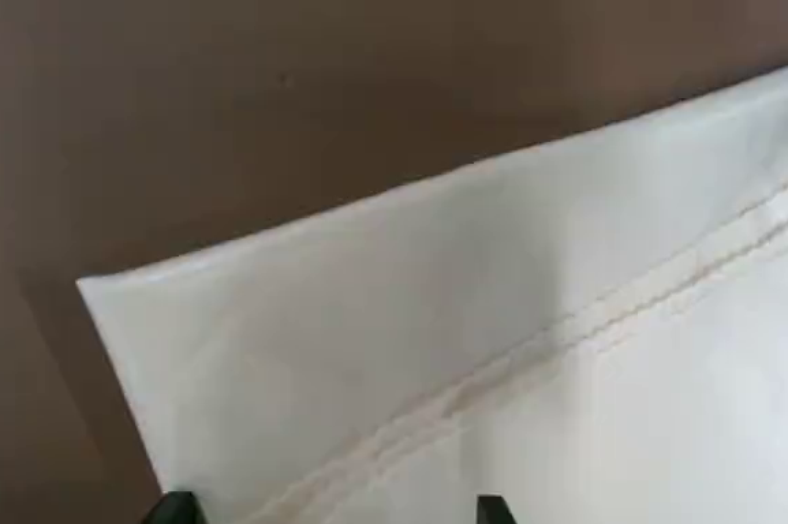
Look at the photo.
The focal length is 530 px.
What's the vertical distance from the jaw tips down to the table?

0.021 m

